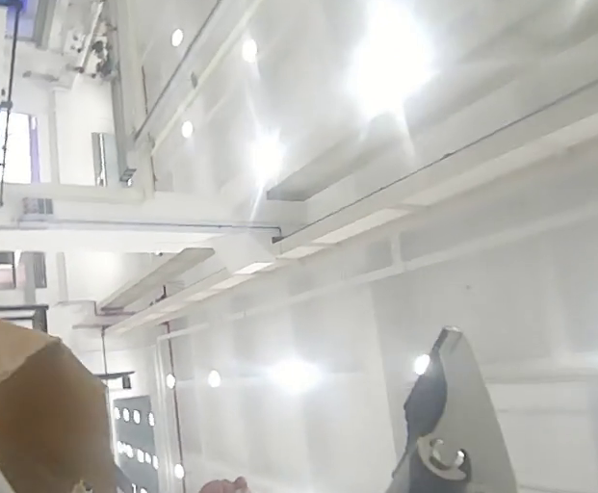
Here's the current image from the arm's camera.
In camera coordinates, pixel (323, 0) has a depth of 6.63 m.
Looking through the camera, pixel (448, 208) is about 6.44 m away.
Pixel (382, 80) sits 6.29 m from the camera.
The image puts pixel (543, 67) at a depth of 5.26 m.
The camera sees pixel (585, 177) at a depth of 5.21 m.
